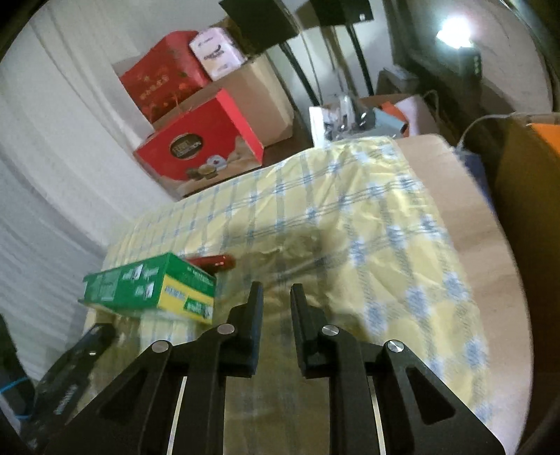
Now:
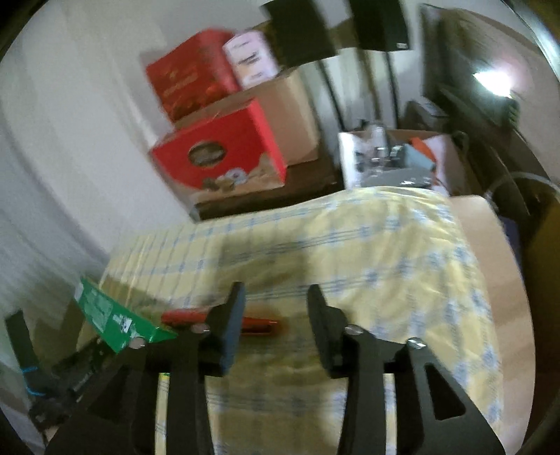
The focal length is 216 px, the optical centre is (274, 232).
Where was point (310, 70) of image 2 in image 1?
[278, 55]
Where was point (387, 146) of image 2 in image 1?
[354, 113]
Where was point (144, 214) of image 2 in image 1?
[135, 208]
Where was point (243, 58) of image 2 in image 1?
[208, 53]
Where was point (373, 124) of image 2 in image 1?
[341, 95]
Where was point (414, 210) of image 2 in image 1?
[356, 153]
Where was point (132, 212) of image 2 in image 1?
[124, 208]
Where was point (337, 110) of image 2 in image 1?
[309, 88]
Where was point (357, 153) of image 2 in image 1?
[326, 123]
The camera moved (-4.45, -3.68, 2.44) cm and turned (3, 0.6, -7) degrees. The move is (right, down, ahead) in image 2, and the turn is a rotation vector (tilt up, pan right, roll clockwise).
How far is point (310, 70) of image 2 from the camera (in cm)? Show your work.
In image 1: (278, 55)
Lens distortion: too large to triangulate
Estimated depth ≈ 62.6 cm
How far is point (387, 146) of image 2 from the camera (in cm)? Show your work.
In image 1: (354, 113)
Lens distortion: too large to triangulate
Estimated depth ≈ 43.5 cm
